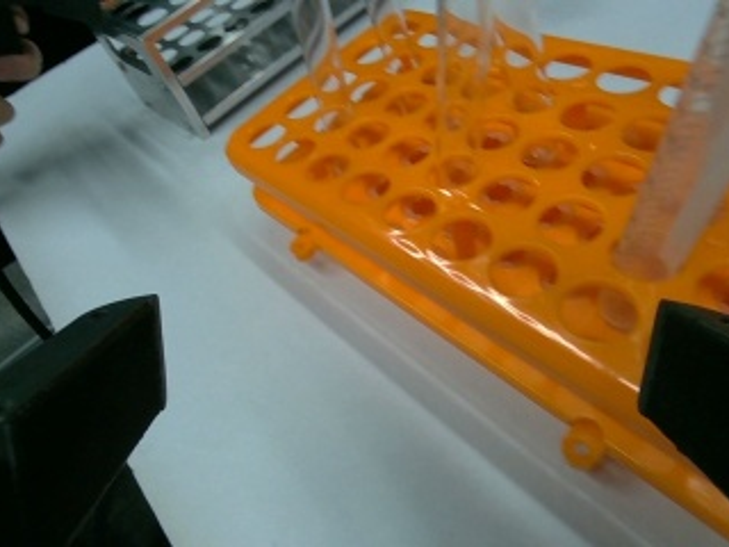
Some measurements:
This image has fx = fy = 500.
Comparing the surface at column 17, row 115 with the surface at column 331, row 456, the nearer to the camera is the surface at column 331, row 456.
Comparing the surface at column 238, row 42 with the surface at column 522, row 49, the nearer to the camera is the surface at column 522, row 49.
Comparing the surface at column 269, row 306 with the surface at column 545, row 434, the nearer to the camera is the surface at column 545, row 434.
